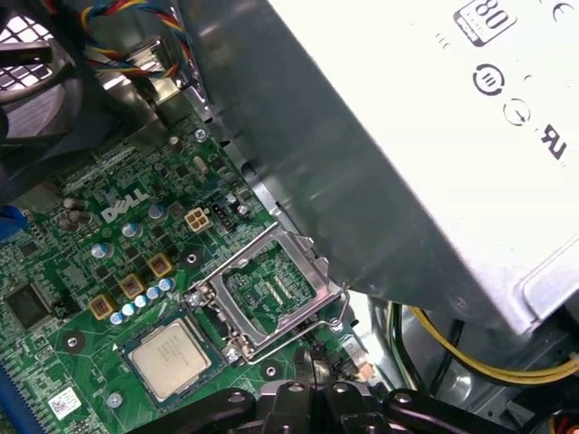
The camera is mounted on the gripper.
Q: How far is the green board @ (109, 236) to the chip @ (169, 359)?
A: ~2.9 inches.
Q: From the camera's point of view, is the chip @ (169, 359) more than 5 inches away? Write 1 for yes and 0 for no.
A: 1
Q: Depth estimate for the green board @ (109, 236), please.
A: ~7.8 inches.
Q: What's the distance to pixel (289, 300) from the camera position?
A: ~7.9 inches.
